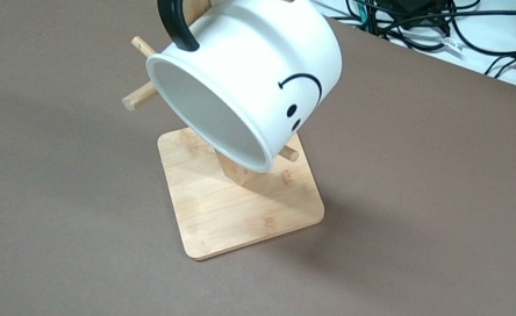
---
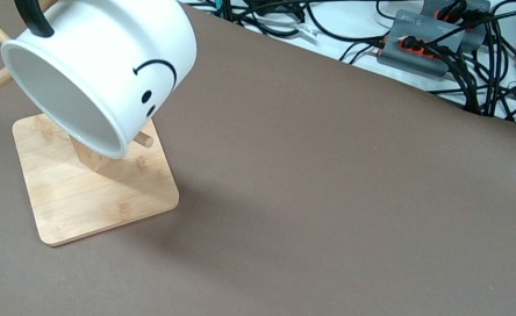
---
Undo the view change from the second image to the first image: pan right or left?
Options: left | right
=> right
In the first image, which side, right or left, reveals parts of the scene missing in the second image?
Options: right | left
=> left
